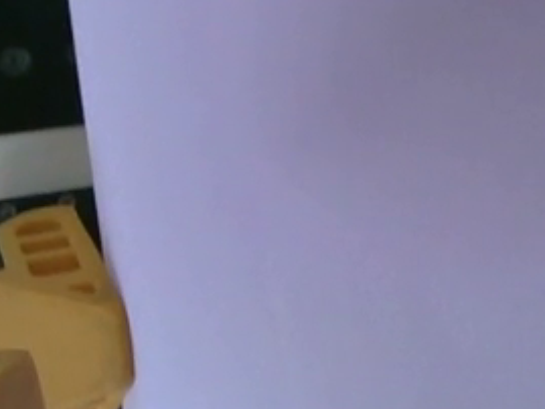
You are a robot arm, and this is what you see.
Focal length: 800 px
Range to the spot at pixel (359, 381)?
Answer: That's 12.3 cm.
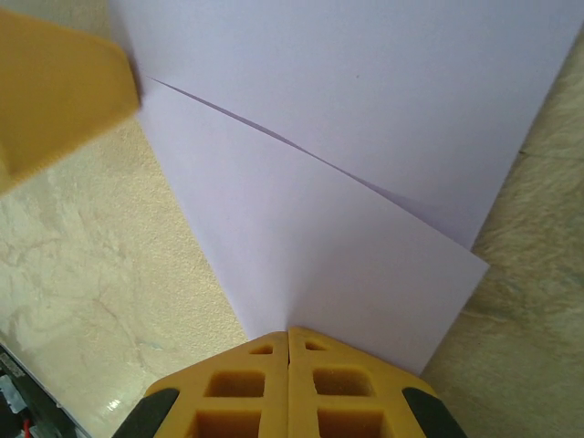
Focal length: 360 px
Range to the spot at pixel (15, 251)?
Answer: That's 21.3 cm.
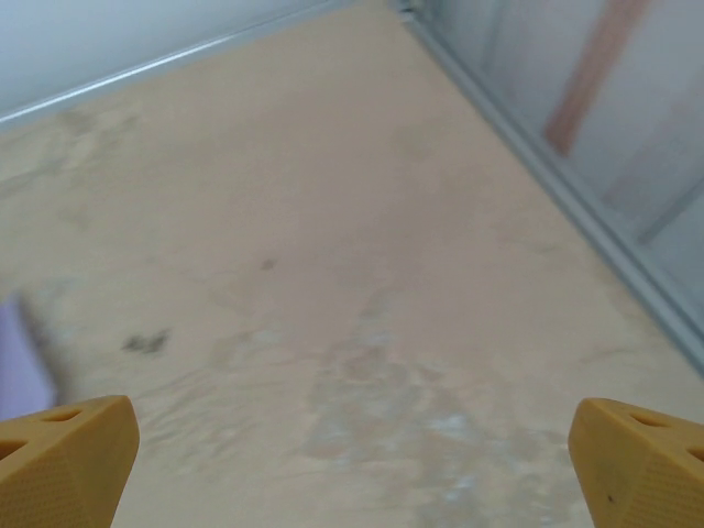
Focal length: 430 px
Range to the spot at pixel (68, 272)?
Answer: That's 33.3 cm.
